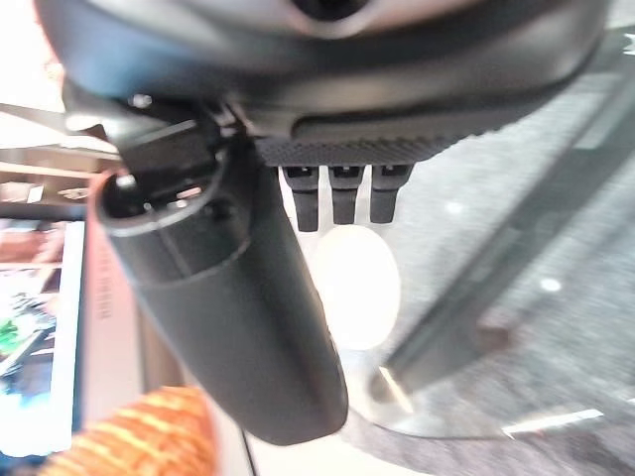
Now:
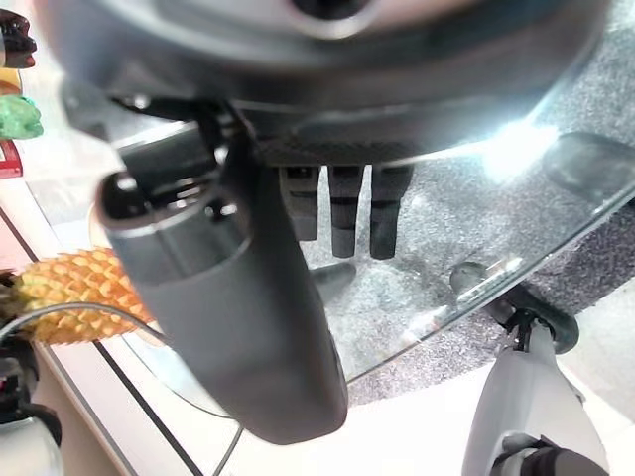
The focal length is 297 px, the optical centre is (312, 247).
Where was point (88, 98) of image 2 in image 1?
on the gripper
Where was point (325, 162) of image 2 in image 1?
on the gripper
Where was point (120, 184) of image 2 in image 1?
on the gripper
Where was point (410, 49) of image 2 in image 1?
on the gripper
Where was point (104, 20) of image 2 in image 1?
on the gripper
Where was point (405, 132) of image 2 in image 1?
on the gripper
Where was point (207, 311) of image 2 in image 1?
on the gripper
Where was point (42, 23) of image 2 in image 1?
on the gripper
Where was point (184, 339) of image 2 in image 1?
on the gripper
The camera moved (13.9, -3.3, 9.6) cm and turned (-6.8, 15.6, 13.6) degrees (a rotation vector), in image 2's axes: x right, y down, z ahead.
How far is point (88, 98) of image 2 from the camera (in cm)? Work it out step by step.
Match in image 1: it moves with the camera, so can't triangulate
Depth ≈ 4.8 cm
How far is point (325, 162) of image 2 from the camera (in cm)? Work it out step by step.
Match in image 1: it moves with the camera, so can't triangulate
Depth ≈ 6.8 cm
